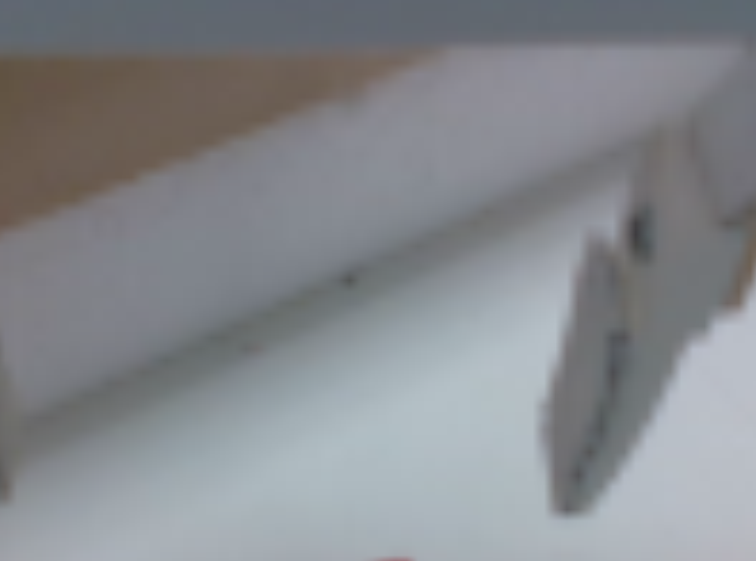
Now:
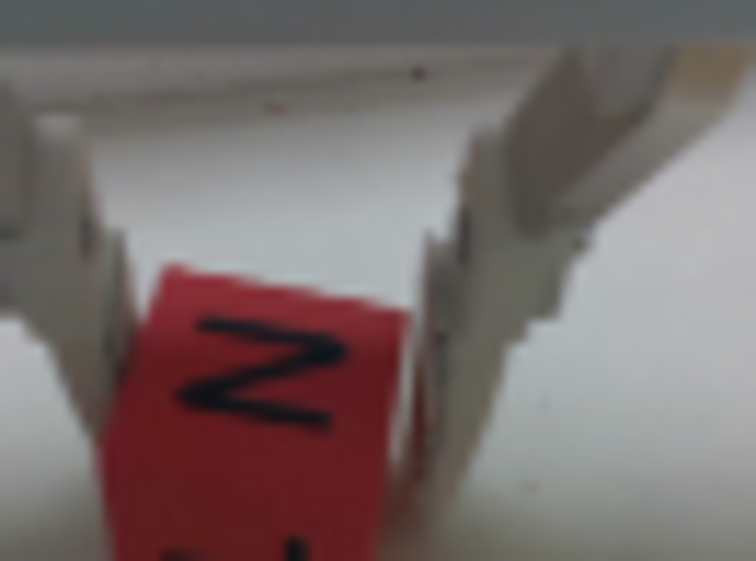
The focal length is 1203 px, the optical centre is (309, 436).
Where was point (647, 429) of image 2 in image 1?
[638, 545]
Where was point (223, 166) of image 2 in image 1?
[234, 407]
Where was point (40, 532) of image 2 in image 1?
out of view
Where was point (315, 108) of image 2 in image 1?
[283, 330]
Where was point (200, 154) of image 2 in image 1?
[212, 402]
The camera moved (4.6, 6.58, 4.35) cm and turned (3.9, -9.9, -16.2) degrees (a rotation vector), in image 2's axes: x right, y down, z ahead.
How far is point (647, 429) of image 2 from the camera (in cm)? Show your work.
Match in image 1: (638, 545)
Lens distortion: small
With the camera's turn undone = (638, 545) rotated by (-3.9, 9.9, 16.2) degrees = (817, 762)
Disparity in y = 762 − 429 = 333 px
Pixels from centre = 762 − 436 = 326 px
Depth = (focal length × move down − pixels from centre × move ahead) / disparity = (1203 × 6.58 − 326 × 4.35) / 333 = (7915.74 − 1418.1) / 333 = 6497.64 / 333 = 19.5 cm
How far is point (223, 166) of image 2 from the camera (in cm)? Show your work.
Match in image 1: (234, 407)
Lens distortion: small
With the camera's turn undone = (234, 407) rotated by (-3.9, 9.9, 16.2) degrees = (439, 498)
Disparity in y = 498 − 166 = 332 px
Pixels from centre = 498 − 436 = 62 px
Depth = (focal length × move down − pixels from centre × move ahead) / disparity = (1203 × 6.58 − 62 × 4.35) / 332 = (7915.74 − 269.7) / 332 = 7646.04 / 332 = 23.0 cm
